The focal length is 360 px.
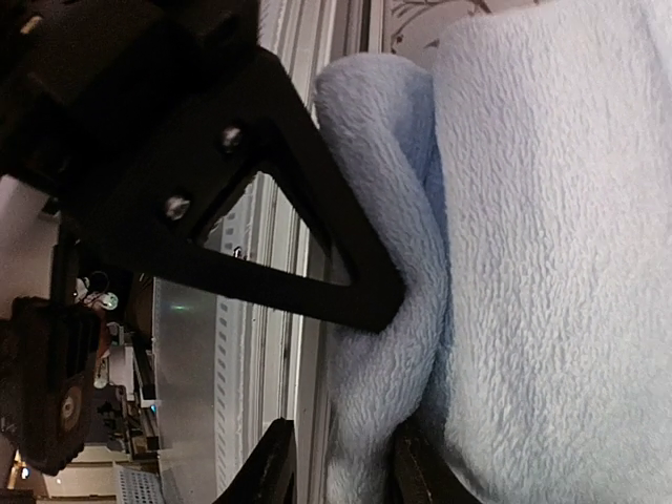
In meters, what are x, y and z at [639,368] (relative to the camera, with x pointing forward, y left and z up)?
(0.054, -0.064, -0.025)

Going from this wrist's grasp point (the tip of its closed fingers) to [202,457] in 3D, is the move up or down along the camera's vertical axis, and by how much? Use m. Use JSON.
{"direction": "down", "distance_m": 0.157}

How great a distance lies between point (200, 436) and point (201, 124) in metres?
0.333

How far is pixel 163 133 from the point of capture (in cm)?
7.0

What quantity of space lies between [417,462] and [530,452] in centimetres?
3.0

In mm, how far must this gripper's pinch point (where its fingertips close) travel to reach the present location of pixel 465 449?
35

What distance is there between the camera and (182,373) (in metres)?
0.367

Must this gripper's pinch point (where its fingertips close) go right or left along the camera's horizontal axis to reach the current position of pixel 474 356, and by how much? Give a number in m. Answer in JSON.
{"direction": "right", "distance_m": 0.033}

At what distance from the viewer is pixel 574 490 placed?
2.38 inches

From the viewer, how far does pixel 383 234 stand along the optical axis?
90 mm

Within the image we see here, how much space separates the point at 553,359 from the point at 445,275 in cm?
3.6

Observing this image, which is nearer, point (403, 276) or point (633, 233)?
point (633, 233)

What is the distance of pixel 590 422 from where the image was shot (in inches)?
2.41

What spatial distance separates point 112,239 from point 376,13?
148mm

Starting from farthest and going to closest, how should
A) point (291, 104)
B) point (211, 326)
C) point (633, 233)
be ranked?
1. point (211, 326)
2. point (291, 104)
3. point (633, 233)

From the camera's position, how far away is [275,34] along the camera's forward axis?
9.13 inches

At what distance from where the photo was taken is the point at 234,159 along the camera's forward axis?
0.276 feet

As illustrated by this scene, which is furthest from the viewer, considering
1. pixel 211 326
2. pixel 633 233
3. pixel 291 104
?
pixel 211 326

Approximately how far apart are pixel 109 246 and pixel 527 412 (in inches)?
4.03

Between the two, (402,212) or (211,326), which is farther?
(211,326)

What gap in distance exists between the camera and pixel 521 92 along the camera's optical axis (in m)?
0.071

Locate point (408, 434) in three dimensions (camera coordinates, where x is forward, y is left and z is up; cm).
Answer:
(8.1, -1.8, -4.6)

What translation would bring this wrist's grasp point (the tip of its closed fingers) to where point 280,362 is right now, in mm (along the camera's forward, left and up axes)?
(90, 32, -8)

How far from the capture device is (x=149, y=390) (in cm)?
57.6

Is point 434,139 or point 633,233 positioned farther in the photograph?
point 434,139

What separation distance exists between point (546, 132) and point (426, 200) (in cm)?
3.5

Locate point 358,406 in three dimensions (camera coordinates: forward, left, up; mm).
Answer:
(85, -5, -40)
